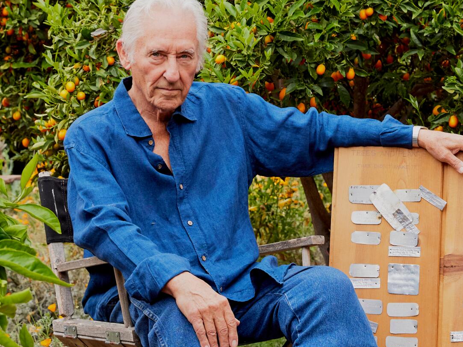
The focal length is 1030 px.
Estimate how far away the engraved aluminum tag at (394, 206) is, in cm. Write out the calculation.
Edge pixels: (376, 187), (413, 232)
True size: about 16.8 cm
Size in pixels = sqrt((413 - 376)^2 + (232 - 187)^2) = 58 px
Depth = focal length * true size / size in pixels = 1030 * 16.8 / 58 = 298.3 cm
